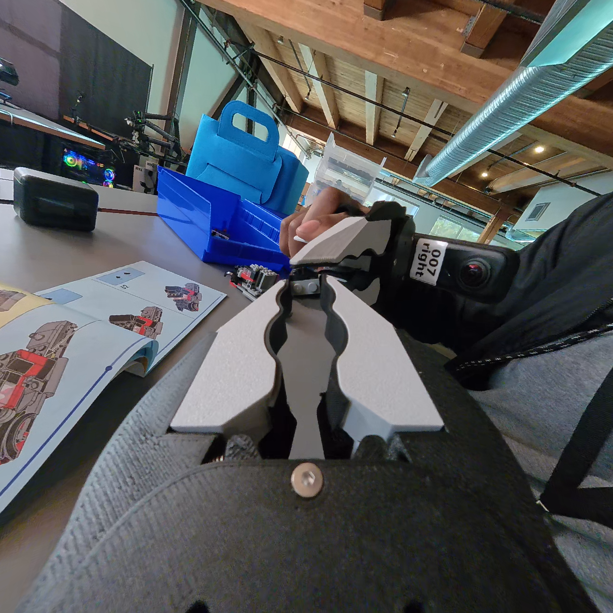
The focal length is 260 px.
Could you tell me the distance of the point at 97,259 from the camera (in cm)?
32.1

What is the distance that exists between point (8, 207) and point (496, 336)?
2.113ft

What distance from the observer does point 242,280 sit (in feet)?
1.347

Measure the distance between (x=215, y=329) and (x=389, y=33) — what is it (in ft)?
14.606

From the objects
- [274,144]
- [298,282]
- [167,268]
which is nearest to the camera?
[298,282]

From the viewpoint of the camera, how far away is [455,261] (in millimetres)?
217

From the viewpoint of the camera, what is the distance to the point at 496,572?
0.040 metres

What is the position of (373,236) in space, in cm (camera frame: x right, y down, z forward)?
(4.7, -4.9, 18.1)

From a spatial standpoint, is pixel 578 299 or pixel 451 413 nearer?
pixel 451 413

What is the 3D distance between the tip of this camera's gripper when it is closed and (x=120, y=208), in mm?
569

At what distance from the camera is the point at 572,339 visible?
22.4 cm

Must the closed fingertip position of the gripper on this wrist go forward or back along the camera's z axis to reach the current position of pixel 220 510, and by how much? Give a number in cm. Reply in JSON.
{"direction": "back", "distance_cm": 10.6}

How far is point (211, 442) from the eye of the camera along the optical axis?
2.38 inches

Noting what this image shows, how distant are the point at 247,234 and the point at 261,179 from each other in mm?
200

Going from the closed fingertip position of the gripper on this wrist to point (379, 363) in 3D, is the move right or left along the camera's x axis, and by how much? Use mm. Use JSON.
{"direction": "right", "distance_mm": 23}

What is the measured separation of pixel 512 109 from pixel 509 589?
3.610m

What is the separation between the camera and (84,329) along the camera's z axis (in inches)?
6.51

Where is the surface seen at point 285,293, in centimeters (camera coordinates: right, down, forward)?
(-1.0, -0.6, 12.3)

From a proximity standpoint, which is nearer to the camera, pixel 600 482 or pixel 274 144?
pixel 600 482

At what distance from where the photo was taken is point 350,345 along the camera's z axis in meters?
0.087

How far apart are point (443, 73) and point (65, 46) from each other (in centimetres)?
431.7

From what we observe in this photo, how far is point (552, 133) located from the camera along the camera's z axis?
119.68 inches

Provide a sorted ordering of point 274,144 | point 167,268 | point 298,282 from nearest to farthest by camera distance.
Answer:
point 298,282
point 167,268
point 274,144

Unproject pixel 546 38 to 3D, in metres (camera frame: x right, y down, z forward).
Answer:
(1.452, -1.620, 1.554)

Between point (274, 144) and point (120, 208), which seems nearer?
point (120, 208)

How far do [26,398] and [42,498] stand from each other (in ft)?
0.158

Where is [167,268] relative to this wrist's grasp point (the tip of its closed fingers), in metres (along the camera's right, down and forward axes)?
(-0.203, -0.040, 0.224)
